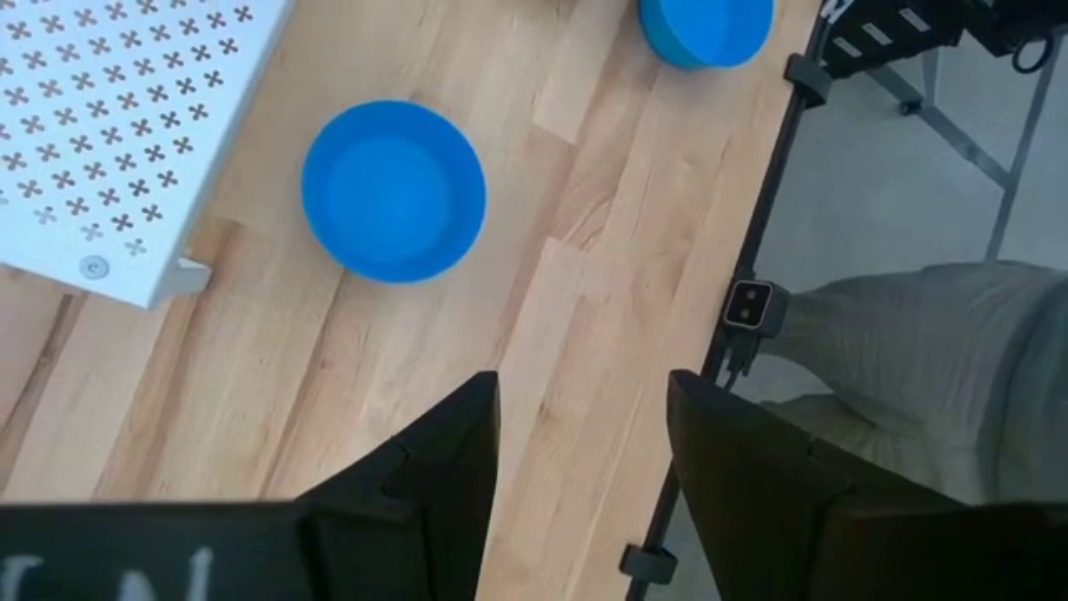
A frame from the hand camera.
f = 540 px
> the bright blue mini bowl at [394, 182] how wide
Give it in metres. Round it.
Somewhere near 0.12 metres.
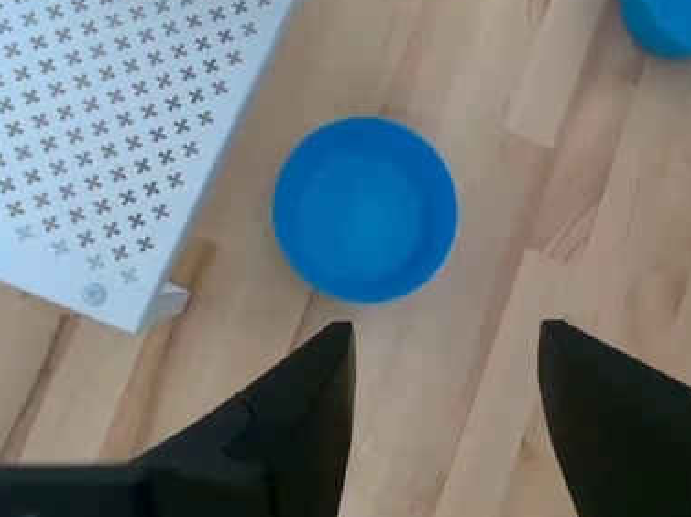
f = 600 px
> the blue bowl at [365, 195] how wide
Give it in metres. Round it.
Somewhere near 0.12 metres.
